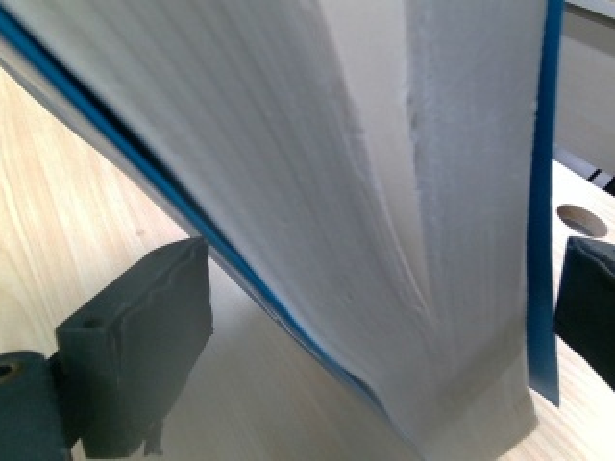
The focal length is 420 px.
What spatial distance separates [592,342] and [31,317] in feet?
0.869

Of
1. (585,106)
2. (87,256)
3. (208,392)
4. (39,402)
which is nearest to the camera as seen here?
(39,402)

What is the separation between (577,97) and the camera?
1.403 meters

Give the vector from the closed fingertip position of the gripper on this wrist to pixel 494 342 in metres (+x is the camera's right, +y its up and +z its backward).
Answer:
(0.030, -0.024, 0.004)

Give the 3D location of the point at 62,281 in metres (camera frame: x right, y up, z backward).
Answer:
(-0.145, -0.030, -0.262)

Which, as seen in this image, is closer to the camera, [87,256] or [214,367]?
[214,367]

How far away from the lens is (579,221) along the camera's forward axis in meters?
0.394

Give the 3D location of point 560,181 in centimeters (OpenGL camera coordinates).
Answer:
(27.9, 5.4, -43.6)

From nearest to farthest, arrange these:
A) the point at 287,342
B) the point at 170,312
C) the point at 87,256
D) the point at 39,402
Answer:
the point at 39,402 → the point at 170,312 → the point at 287,342 → the point at 87,256

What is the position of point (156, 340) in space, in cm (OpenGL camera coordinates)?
(-2.7, -2.0, -7.8)

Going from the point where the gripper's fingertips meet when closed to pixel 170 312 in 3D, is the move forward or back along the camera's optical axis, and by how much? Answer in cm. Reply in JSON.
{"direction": "back", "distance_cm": 3.0}

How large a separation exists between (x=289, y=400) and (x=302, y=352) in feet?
0.098

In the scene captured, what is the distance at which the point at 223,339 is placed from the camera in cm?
24.4

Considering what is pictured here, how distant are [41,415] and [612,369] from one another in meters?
0.093

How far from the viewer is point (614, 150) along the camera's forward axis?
134.0 cm

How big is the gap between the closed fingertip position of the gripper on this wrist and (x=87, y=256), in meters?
0.230

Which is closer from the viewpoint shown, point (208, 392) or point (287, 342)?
point (208, 392)

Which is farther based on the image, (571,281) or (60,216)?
(60,216)

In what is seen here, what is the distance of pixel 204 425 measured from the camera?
0.207m

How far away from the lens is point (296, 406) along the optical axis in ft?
0.717

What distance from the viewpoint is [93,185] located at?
0.331 meters

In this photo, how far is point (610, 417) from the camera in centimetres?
22.8

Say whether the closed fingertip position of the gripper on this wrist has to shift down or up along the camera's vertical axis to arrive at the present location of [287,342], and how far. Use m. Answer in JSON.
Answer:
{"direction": "down", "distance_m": 0.059}

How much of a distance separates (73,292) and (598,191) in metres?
0.493

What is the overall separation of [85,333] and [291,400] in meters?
0.171

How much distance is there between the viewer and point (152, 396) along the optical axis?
7.9 centimetres

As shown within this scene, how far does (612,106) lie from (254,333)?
1576 mm
